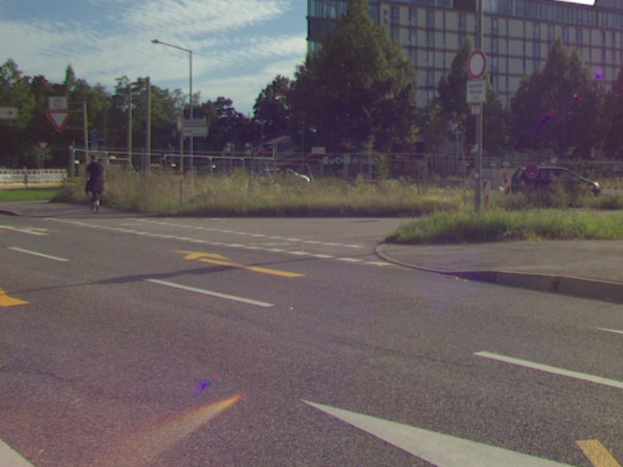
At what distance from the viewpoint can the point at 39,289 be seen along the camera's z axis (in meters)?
10.3

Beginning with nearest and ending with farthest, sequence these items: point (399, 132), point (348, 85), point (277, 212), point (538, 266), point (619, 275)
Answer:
point (619, 275)
point (538, 266)
point (277, 212)
point (348, 85)
point (399, 132)

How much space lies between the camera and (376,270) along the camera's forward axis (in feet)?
37.8

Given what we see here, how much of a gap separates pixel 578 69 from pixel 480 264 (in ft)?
206

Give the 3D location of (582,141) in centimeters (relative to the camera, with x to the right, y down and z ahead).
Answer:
(2333, -754, 6688)

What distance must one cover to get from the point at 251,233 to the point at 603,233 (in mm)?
8902

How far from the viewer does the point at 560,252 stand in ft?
40.6

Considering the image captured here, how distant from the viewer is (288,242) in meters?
17.7

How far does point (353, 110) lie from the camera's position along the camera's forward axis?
195ft

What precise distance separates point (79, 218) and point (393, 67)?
39.6 m

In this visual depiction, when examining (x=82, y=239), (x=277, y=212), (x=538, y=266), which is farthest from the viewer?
(x=277, y=212)

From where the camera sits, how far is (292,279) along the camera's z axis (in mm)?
10554

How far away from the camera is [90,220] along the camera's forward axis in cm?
2580

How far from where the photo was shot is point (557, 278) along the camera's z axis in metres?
8.94

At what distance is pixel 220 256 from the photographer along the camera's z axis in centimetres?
1423

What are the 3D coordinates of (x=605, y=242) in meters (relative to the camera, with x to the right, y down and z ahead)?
(5.42, 0.22, 14.37)

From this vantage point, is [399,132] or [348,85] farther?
[399,132]

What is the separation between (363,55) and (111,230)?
42587 millimetres

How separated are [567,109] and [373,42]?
1813 cm

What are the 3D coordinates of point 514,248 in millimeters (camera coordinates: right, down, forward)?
(3420, 275, 13406)

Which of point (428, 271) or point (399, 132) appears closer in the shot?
point (428, 271)

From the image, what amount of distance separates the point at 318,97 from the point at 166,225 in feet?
124

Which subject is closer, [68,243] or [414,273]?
[414,273]
